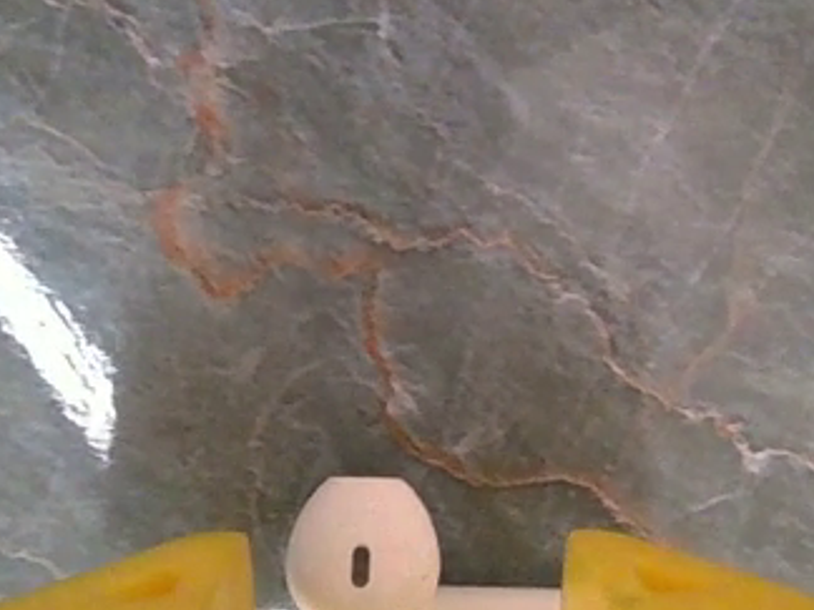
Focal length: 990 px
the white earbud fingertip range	0.6 cm
